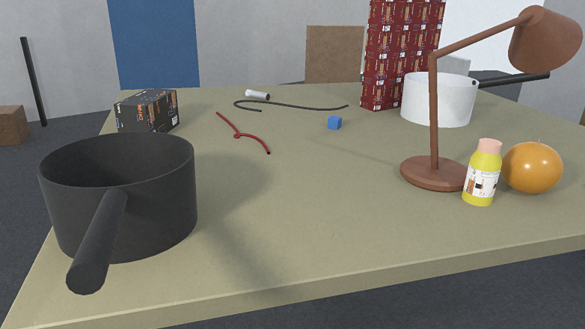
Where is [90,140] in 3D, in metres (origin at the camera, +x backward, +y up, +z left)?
(-0.520, 0.031, 0.266)

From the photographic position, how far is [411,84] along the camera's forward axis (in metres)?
0.906

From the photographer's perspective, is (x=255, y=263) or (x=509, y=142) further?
(x=509, y=142)

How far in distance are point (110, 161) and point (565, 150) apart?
838mm

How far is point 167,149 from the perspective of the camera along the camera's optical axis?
0.546 meters

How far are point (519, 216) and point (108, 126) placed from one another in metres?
0.784

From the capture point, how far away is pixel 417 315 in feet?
4.784

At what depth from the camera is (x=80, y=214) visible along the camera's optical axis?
1.334 feet

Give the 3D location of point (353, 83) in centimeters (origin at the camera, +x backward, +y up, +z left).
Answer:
(-128.9, 26.8, -20.1)

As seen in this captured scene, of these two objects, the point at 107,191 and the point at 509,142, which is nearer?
the point at 107,191

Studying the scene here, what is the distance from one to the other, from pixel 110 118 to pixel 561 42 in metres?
0.903

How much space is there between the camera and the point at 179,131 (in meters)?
0.823

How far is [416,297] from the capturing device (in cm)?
154.3

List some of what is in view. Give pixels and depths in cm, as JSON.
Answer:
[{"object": "pot", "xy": [450, 97], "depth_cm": 86.3}, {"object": "box", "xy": [148, 111], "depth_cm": 73.1}]

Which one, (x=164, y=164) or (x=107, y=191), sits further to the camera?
(x=164, y=164)

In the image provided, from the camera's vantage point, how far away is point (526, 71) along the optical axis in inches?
27.85

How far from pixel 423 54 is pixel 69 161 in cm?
85.6

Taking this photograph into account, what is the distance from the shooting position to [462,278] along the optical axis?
1649 mm
